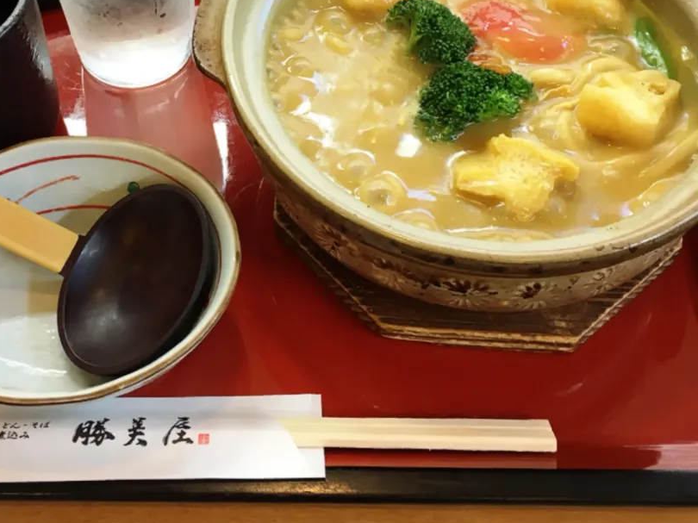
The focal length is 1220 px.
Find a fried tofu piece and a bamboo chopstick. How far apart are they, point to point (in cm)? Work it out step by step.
Fried tofu piece: pixel (513, 175), depth ~ 44.1 cm
Bamboo chopstick: pixel (423, 432), depth ~ 43.2 cm
Offset in the image plane ~ 9.7 cm
Depth offset = 44.1 - 43.2 = 0.9 cm
Total distance = sqrt(offset in the image plane**2 + depth offset**2) = sqrt(9.7**2 + 0.9**2) = 9.7 cm
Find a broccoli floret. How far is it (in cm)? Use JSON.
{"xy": [468, 99], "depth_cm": 46.1}
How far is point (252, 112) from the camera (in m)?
0.44
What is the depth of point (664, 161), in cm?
45.2
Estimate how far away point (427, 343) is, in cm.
46.1
